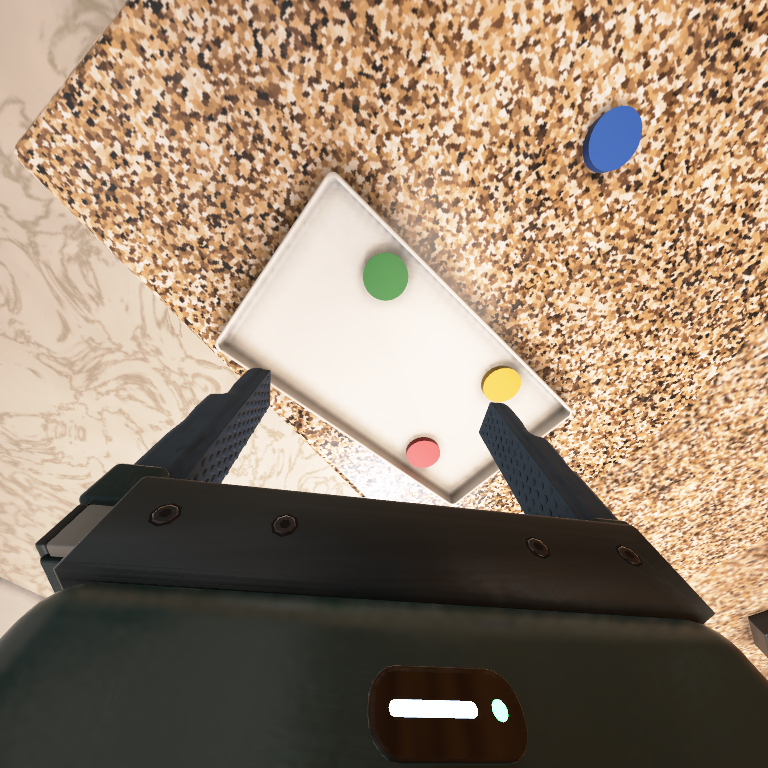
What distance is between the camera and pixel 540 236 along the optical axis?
0.29 meters

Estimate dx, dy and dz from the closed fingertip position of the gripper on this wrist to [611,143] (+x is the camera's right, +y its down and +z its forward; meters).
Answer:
(0.193, -0.213, 0.098)

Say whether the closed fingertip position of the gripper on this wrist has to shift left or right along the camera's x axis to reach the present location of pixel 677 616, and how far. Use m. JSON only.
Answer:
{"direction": "right", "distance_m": 0.055}

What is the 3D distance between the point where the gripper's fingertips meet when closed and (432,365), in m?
0.20

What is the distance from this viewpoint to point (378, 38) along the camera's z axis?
0.731 ft

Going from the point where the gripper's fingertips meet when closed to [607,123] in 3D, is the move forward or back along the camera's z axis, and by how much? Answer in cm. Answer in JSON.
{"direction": "forward", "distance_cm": 9.2}

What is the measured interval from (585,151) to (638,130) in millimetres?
41

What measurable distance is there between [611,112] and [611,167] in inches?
1.53

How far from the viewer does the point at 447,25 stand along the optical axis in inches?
8.71

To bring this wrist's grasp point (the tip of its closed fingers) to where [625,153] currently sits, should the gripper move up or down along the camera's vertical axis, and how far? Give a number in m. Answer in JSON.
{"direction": "up", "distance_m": 0.207}

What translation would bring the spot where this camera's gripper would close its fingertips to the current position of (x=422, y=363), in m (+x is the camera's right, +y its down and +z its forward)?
(0.045, -0.033, 0.183)

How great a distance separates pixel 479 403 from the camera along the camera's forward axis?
0.36 meters

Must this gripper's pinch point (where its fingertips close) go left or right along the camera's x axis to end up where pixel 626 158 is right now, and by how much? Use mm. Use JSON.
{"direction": "right", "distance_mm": 210}

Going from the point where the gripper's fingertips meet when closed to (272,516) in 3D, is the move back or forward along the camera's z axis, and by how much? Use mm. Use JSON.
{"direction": "back", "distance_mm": 97}

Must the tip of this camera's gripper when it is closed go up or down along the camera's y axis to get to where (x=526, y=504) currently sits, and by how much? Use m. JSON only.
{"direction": "down", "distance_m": 0.036}

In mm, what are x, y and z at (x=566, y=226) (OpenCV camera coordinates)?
(175, -151, 283)

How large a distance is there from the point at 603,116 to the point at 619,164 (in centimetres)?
4.0

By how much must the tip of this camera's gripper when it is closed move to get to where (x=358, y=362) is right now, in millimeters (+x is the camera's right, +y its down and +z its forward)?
(-27, -34, 179)

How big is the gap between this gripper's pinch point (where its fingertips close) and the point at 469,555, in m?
0.10

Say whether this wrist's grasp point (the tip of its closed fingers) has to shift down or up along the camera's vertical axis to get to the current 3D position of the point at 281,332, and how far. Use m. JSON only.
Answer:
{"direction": "up", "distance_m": 0.064}
